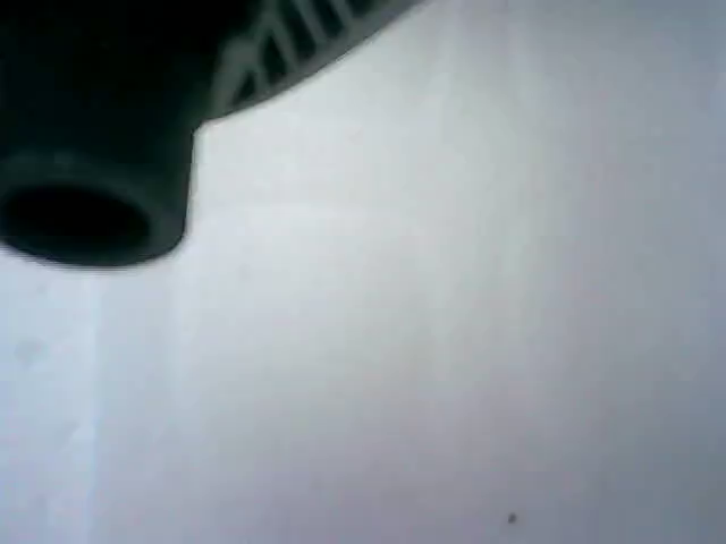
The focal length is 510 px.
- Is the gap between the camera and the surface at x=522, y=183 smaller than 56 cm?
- Yep
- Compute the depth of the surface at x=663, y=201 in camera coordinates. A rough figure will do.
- The surface at x=663, y=201 sits about 23 cm away.
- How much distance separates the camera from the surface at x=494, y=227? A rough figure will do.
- Depth: 23 cm.
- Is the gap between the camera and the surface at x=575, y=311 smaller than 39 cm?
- Yep
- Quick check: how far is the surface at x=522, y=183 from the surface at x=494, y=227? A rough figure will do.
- I'd say 2 cm.
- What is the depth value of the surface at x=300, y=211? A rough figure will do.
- Looks like 23 cm.
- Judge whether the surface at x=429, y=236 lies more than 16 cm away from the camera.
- Yep
